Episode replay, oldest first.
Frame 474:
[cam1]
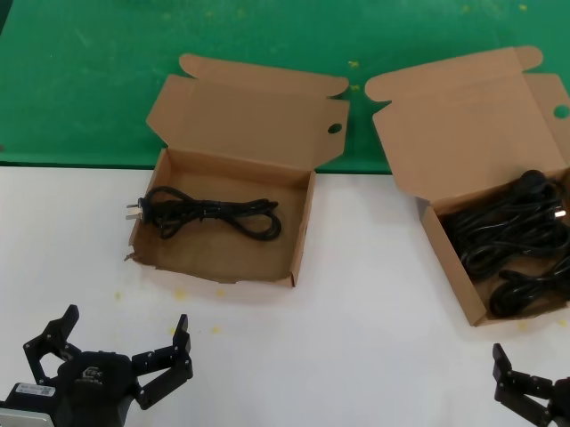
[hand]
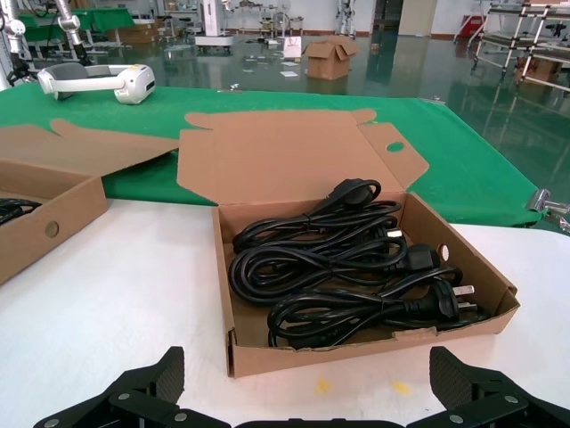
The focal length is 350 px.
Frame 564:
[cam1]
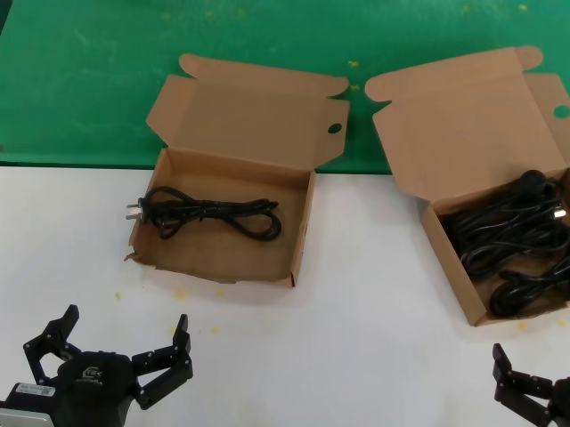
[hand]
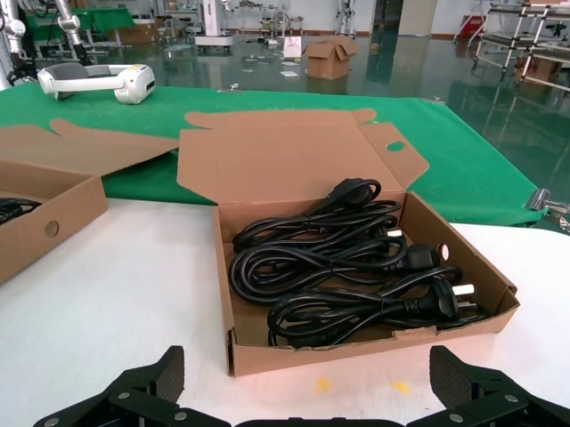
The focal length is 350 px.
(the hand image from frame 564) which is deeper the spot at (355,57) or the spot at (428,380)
spot at (355,57)

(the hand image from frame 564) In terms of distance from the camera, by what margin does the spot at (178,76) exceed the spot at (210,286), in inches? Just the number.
125.4

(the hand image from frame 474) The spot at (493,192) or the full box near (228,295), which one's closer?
full box near (228,295)

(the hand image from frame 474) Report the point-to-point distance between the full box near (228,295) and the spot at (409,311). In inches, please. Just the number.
6.0

